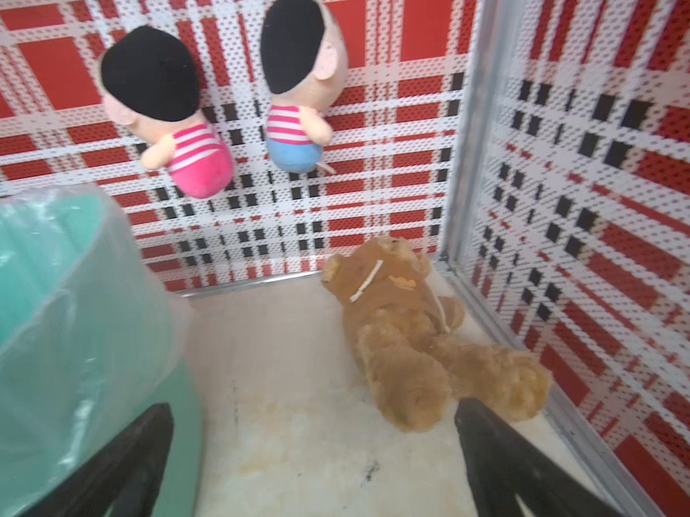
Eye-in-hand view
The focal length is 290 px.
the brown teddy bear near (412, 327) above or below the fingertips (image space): above
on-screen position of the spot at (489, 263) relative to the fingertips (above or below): above
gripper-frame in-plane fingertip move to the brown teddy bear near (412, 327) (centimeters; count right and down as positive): [11.3, 12.7]
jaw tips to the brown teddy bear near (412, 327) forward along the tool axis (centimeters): 20.6
